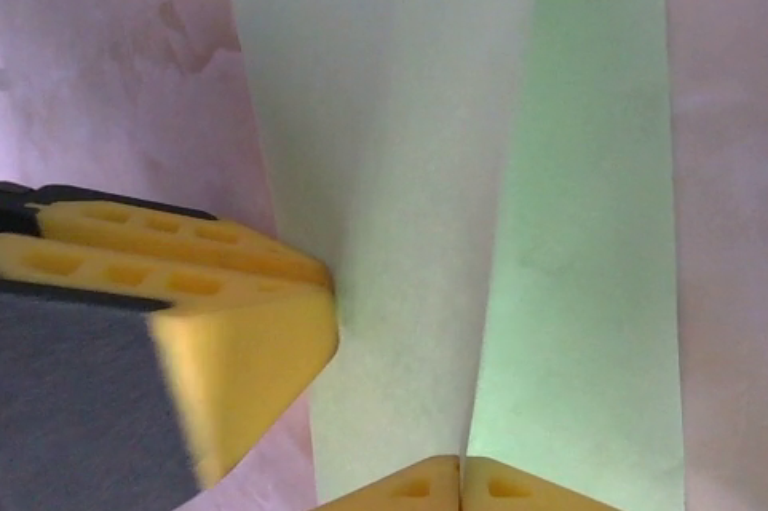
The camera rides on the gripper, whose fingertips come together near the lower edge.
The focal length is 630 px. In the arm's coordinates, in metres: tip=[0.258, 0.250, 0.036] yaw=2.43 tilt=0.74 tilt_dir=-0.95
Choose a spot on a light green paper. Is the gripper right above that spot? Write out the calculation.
Light green paper: at (578, 382)
Where the gripper would land: (554, 419)
Gap right in the picture ≈ 0.004 m
Gap up in the picture ≈ 0.009 m
Picture right, in the arm's axes = (cos(yaw), sin(yaw)) = (cos(2.43), sin(2.43)) = (-0.757, 0.653)
Picture up, in the arm's axes = (-sin(yaw), cos(yaw)) = (-0.653, -0.757)
Move = gap right × picture right + gap up × picture up = 0.004 × (-0.757, 0.653) + 0.009 × (-0.653, -0.757) = (-0.009, -0.004) m
Target = tip + move = (0.258, 0.250) + (-0.009, -0.004) = (0.249, 0.246) m
Length of the move = √((-0.009)² + (-0.004)²) = 0.010 m
Lined up (within 0.02 m)? 0.010 < 0.02, so yes
